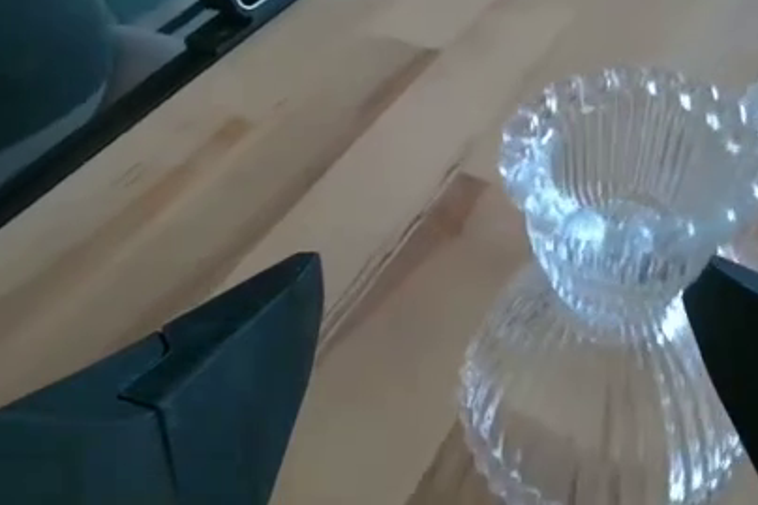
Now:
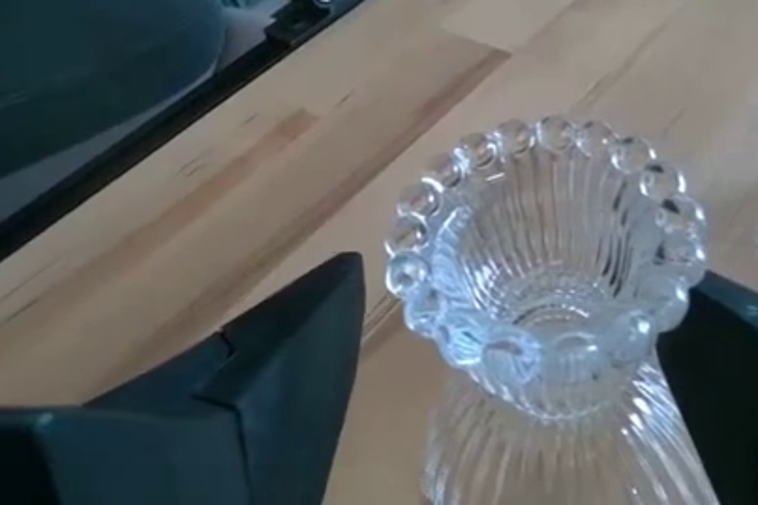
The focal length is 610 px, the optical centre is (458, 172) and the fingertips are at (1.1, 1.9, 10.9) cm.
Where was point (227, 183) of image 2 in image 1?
[170, 191]
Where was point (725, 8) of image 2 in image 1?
[627, 5]
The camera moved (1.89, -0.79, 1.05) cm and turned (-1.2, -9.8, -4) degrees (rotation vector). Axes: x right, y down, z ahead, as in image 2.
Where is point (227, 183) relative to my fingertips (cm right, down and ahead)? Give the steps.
Match in image 1: (170, 191)
Lens distortion: small
With the camera's turn undone = (170, 191) rotated by (1.2, 9.8, 4) degrees = (289, 162)
Shift in x = 289 - 227 = 62 px
Pixels from centre = 289 - 458 = -169 px
Depth = (focal length * move right - pixels from centre * move ahead) / shift = (610 * 1.89 - (-169) * 1.05) / 62 = (1152.9 - (-177.45)) / 62 = 1330.35 / 62 = 21.5 cm
Right of the camera = (x - centre x) * depth / focal length = (227 - 458) * 21.5 / 610 = -8.1 cm
Down from the camera = (y - centre y) * depth / focal length = (183 - 172) * 21.5 / 610 = 0.4 cm
From the fingertips = (right, down, depth) - fingertips = (-8.1, 0.4, 21.5) - (1.1, 1.9, 10.9) = (-9.2, -1.5, 10.6) cm
If I closed now, would that point be between the fingertips? no
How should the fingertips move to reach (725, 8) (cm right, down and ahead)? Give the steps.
Match in image 1: (627, 5)
Lens distortion: small
With the camera's turn undone = (627, 5) rotated by (1.2, 9.8, 4) degrees = (760, -4)
Shift in x = 760 - 725 = 35 px
Pixels from centre = 760 - 458 = 302 px
Depth = (focal length * move right - pixels from centre * move ahead) / shift = (610 * 1.89 - 302 * 1.05) / 35 = (1152.9 - 317.1) / 35 = 835.8 / 35 = 23.9 cm
Right of the camera = (x - centre x) * depth / focal length = (725 - 458) * 23.9 / 610 = 10.5 cm
Down from the camera = (y - centre y) * depth / focal length = (8 - 172) * 23.9 / 610 = -6.4 cm
From the fingertips = (right, down, depth) - fingertips = (10.5, -6.4, 23.9) - (1.1, 1.9, 10.9) = (9.4, -8.3, 13.0) cm
If I closed now, would that point be between the fingertips? no
